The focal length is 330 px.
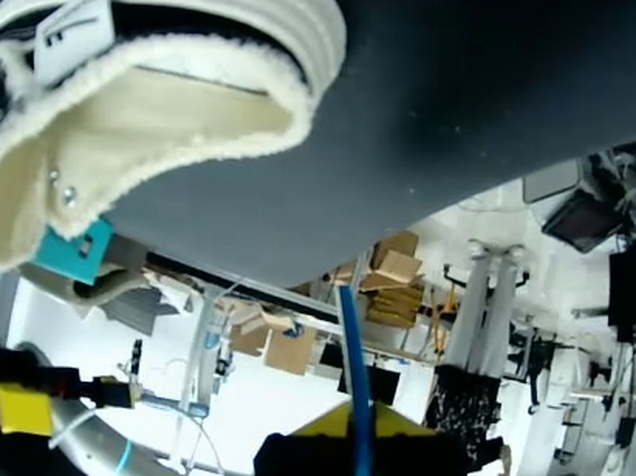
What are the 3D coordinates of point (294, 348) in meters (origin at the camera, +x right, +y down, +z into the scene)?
(-0.149, 0.663, 1.879)

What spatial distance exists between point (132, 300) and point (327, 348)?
2.16m

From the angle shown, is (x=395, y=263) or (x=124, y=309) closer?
(x=395, y=263)

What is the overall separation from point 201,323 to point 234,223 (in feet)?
3.66

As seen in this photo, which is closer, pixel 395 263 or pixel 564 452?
pixel 395 263

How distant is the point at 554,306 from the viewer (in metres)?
2.39

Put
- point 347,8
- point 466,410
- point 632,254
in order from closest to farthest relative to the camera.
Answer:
point 347,8
point 632,254
point 466,410

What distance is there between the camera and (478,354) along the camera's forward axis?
5.134 feet

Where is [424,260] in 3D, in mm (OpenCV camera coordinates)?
(824, 166, 2413)

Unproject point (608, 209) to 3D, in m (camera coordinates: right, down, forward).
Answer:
(0.784, -0.112, 0.622)

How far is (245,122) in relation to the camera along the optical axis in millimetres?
128

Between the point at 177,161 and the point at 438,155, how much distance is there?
0.13 meters

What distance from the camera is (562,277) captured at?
1.87 metres

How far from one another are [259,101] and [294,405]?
11.584ft

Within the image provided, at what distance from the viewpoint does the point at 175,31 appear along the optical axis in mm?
76

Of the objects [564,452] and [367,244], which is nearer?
[367,244]

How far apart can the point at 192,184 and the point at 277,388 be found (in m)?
3.25

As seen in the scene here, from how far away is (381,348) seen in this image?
2953 mm

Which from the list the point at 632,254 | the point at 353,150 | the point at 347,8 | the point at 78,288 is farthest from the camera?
the point at 78,288

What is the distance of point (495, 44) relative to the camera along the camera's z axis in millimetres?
93

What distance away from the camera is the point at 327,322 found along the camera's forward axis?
1.46 meters

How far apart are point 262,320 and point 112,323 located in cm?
260.7

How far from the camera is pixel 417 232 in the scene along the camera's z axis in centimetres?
203.2
